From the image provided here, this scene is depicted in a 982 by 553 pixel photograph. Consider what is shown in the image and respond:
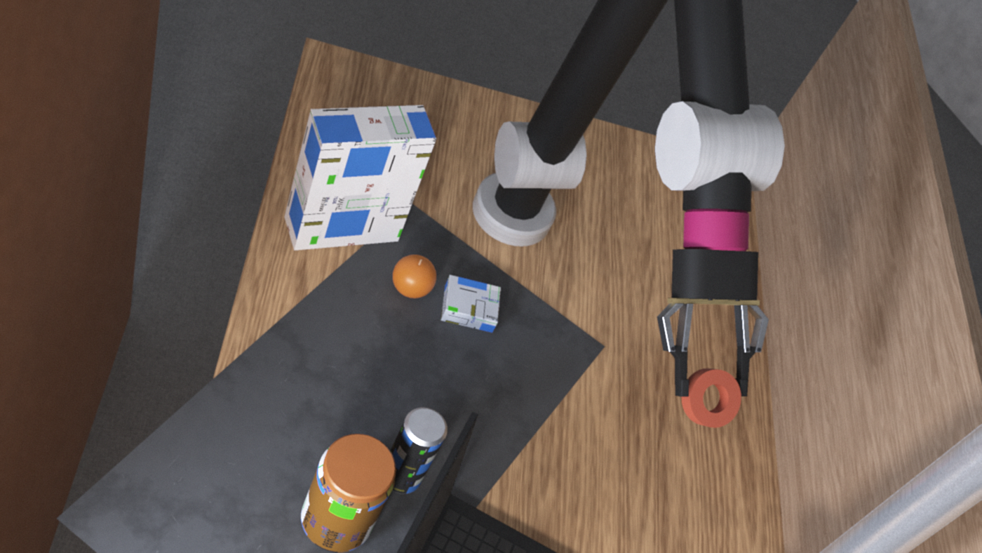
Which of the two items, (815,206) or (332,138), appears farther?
(815,206)

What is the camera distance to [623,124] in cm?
345.6

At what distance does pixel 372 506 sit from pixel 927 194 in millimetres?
784

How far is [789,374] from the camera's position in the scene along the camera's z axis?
67.59 inches

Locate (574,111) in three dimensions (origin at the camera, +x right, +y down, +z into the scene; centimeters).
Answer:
(11.3, -22.1, 157.3)

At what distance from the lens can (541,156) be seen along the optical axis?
1661 millimetres

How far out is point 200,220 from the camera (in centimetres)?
280.3

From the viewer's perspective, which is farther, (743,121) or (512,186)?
(512,186)

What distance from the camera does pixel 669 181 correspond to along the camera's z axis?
1290 millimetres

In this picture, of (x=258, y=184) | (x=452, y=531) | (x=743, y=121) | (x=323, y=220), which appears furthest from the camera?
(x=258, y=184)

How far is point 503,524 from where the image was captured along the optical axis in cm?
148.3

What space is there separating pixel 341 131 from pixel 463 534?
1.755ft

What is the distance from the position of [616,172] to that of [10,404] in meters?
0.997

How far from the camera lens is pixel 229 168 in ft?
9.585

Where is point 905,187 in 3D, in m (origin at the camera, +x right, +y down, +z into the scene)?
(0.539, -0.115, 1.522)

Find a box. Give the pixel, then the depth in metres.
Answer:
(471,304), 1.658 metres

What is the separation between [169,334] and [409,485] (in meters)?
1.295

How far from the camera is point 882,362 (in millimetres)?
1471
